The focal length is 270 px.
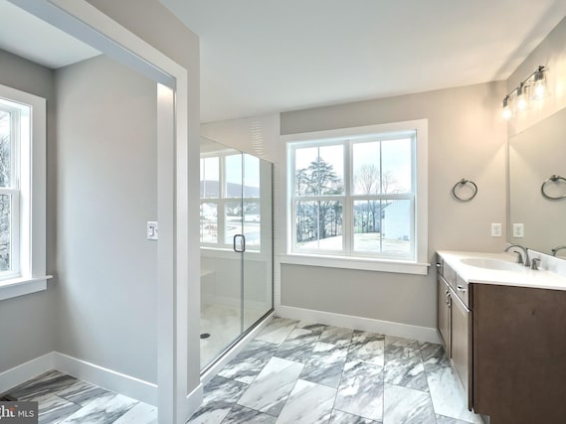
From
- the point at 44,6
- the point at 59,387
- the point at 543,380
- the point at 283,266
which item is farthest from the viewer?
the point at 283,266

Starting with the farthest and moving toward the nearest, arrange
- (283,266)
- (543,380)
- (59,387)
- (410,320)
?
(283,266) > (410,320) > (59,387) > (543,380)

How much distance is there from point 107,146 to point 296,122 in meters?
1.93

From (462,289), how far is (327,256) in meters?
1.44

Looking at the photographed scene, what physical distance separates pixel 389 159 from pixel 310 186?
0.90 m

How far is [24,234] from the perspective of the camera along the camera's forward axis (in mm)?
2083

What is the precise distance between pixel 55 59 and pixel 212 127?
1.73 m

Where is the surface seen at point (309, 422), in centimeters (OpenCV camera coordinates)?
(16, 128, 164)

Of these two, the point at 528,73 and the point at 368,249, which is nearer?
the point at 528,73

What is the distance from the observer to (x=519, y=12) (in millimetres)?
1560

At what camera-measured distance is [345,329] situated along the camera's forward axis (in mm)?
2905

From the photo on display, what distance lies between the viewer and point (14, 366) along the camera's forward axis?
6.51 ft

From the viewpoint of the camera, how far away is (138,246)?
1.82 meters

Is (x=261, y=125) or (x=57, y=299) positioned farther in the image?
(x=261, y=125)

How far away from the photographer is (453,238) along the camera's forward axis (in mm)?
2531

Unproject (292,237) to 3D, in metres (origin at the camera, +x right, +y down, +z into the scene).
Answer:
(0.12, 0.31, 3.27)

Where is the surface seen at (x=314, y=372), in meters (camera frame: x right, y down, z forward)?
(0.25, 1.27, 2.13)

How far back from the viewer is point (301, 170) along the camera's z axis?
3241 mm

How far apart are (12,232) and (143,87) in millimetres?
1511

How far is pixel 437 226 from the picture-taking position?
8.48 feet

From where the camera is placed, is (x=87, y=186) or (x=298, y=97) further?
(x=298, y=97)

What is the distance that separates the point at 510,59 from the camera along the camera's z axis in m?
2.03

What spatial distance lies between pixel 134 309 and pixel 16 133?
5.30 feet
